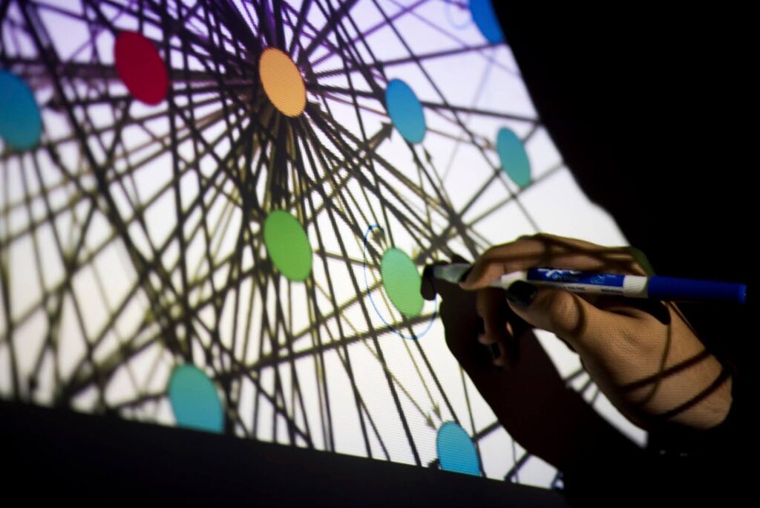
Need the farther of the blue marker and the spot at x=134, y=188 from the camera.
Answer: the blue marker
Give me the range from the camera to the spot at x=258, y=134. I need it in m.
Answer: 0.359 m
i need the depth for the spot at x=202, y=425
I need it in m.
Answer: 0.306 m
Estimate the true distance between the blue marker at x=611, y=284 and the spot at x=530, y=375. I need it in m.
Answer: 0.109 m
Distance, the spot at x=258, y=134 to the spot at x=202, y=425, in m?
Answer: 0.125 m
